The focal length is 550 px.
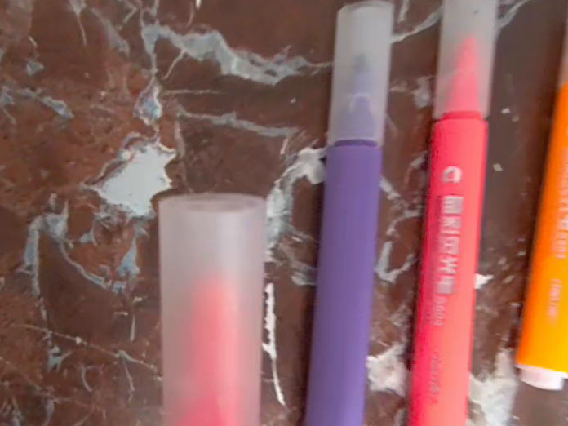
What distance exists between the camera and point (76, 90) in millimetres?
129

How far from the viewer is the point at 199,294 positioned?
0.074 m

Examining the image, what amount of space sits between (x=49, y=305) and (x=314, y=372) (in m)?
0.071

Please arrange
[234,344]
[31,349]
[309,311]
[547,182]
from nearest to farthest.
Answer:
[234,344], [31,349], [309,311], [547,182]

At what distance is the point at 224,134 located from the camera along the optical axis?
0.148 m

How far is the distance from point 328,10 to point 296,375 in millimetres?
99

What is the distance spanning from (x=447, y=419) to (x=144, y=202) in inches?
4.15

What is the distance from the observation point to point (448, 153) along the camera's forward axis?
175 mm

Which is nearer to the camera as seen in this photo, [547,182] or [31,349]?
[31,349]

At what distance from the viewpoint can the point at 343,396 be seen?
0.479 feet

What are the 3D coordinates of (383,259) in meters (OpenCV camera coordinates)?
(0.029, 0.014, 0.173)

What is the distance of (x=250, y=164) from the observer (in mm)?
151

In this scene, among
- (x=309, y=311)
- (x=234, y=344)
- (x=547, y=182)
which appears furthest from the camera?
(x=547, y=182)

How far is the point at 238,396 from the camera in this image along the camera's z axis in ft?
0.252

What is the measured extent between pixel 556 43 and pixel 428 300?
0.107 meters

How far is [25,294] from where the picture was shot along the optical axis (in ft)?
0.391

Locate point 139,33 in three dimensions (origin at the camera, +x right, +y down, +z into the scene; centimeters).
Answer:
(-3.7, -4.2, 13.8)

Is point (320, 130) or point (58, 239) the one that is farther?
point (320, 130)

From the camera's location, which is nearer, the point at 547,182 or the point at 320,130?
the point at 320,130

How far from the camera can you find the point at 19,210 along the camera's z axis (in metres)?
0.120

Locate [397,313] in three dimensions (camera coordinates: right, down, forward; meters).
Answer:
(0.034, 0.030, 0.174)

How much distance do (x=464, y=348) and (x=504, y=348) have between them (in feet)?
0.118

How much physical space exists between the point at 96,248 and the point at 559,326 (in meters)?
0.150
